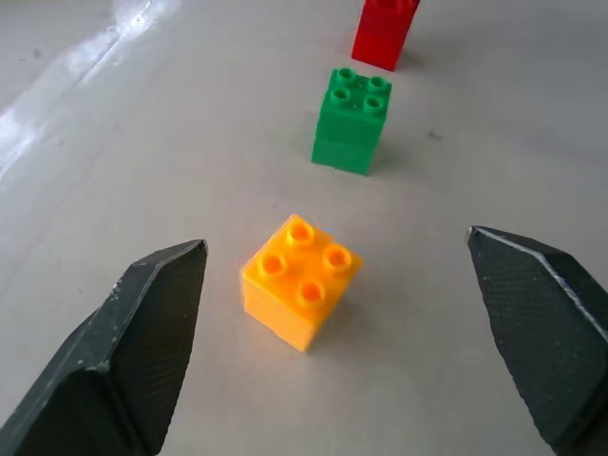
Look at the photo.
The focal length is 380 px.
How far into the scene is the surface at [6, 386], counting from the camera in centimeters? Number only.
13
Q: distance between the surface at [6, 386] and the surface at [183, 123] in centimeters? Number only.
14
what is distance between the surface at [185, 300] and the surface at [60, 216]
Give it in centimeters. Number only.
12
Along the viewing direction, how far away is the surface at [560, 284] in centimeters? Number only.
7
Which lies at the greater depth: the surface at [25, 214] or the surface at [185, 300]?
surface at [25, 214]
Of the surface at [183, 123] and the surface at [371, 71], which sits deeper in the scene?
surface at [371, 71]
Estimate how far from the lens the surface at [60, 216] is. Give it in centimeters. Number only.
17
The surface at [25, 214] to the surface at [560, 284], how far in centimeters? Number only.
20
